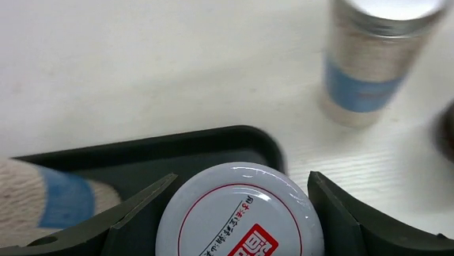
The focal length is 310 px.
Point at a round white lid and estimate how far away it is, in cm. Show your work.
Pixel: (240, 238)
Endpoints: (156, 244), (323, 244)
Apparent size = 323 − 156 = 167 px
Actual size ≈ 5.8 cm
Distance = focal length × actual size / apparent size = 310 × 5.8 / 167 = 10.8 cm
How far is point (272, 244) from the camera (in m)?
0.11
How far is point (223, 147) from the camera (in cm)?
28.4
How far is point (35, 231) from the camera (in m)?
0.20
